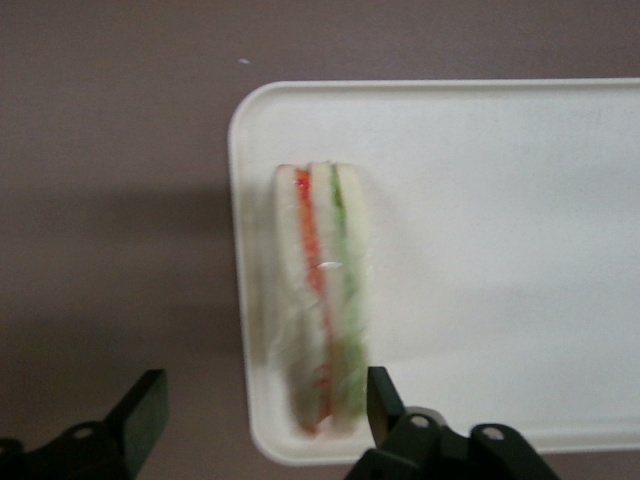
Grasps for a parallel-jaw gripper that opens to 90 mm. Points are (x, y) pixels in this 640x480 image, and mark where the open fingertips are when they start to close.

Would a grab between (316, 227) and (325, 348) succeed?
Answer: No

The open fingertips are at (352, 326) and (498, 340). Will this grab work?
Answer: No

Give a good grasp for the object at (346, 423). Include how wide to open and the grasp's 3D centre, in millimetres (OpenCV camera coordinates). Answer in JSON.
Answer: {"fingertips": [[256, 288], [385, 291]], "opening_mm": 66, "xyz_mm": [-1, 23, 197]}

